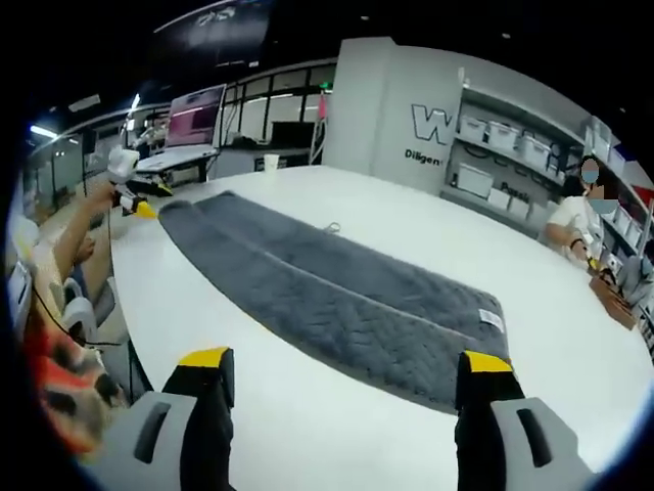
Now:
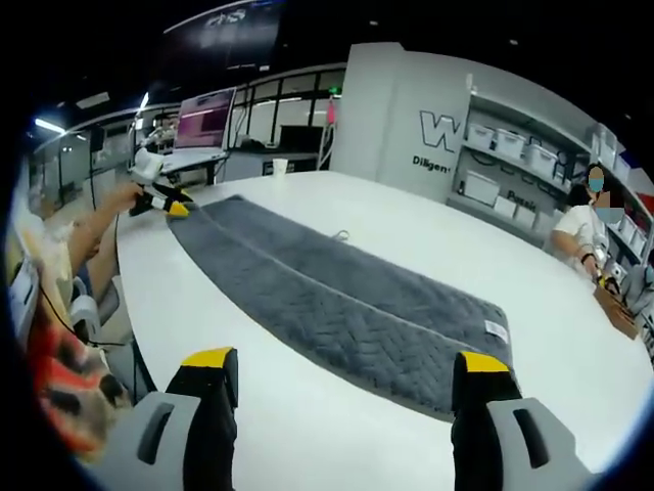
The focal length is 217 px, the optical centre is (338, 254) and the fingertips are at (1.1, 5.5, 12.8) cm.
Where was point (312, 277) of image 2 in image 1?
[303, 269]
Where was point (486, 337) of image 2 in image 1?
[481, 325]
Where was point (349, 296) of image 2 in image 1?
[340, 286]
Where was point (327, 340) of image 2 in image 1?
[318, 330]
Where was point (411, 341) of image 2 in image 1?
[404, 330]
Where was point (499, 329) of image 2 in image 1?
[493, 318]
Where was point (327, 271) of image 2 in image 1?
[318, 263]
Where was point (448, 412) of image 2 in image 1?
[444, 404]
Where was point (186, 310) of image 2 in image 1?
[180, 307]
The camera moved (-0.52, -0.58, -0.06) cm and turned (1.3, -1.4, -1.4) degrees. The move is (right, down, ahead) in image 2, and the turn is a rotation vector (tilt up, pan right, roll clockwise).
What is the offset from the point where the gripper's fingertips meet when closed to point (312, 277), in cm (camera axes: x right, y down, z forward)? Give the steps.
Same point in image 1: (303, 269)
Lens distortion: small
Corrected for the turn = (303, 269) rotated by (-1.3, 1.4, 1.4) degrees = (308, 273)
Shift in x = 308 − 312 = -4 px, too small to triangulate
Depth by eye ≈ 31.2 cm
Right of the camera = (x − centre x) × depth ÷ focal length = (312 − 338) × 31.2 ÷ 217 = -3.7 cm
Down from the camera = (y − centre y) × depth ÷ focal length = (277 − 254) × 31.2 ÷ 217 = 3.3 cm
From the fingertips = (right, down, depth) − fingertips = (-3.7, 3.3, 31.2) − (1.1, 5.5, 12.8) = (-4.8, -2.2, 18.4) cm
Between the fingers? no
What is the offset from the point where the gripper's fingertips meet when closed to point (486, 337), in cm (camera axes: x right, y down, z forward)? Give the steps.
Same point in image 1: (481, 325)
Lens distortion: too large to triangulate
Depth by eye ≈ 23.6 cm
Right of the camera ≈ 20.8 cm
Down from the camera ≈ 11.5 cm
From the fingertips = (right, down, depth) − fingertips = (20.8, 11.5, 23.6) − (1.1, 5.5, 12.8) = (19.7, 6.0, 10.8) cm
Between the fingers? no
